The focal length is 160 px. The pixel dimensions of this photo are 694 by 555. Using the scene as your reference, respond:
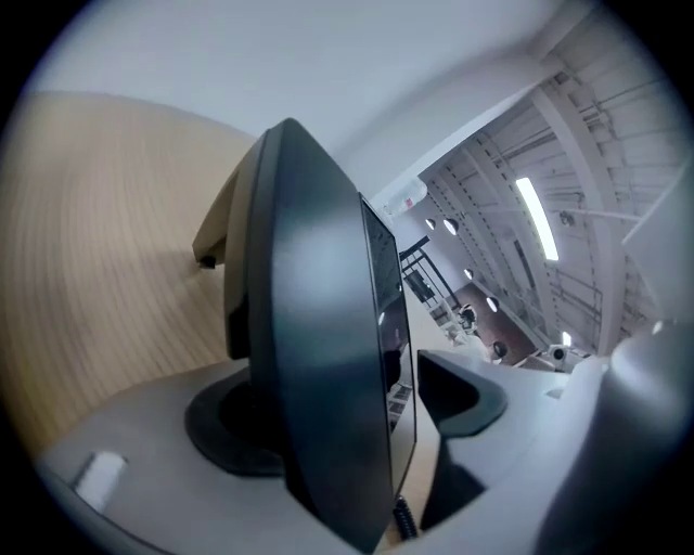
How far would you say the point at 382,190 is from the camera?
0.724m

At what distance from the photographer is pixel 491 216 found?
276.1cm

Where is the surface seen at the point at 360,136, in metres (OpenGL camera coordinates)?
(0.049, 0.605, -0.576)

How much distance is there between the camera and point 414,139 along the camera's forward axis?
58.6cm

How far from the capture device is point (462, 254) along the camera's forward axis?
4076 mm

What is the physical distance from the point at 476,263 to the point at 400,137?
16.219ft

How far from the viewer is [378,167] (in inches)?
26.63

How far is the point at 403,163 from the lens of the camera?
2.113ft

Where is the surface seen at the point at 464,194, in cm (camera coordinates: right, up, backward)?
(278.2, 197.8, -322.3)

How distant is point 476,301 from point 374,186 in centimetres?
543.0

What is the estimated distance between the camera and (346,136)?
52.5 cm

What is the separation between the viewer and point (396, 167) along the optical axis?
66.0cm

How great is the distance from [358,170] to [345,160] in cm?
7.7

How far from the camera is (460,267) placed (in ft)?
14.051

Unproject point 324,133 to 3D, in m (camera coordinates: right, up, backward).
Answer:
(-0.084, 0.493, -0.456)

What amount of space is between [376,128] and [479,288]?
5.551 m
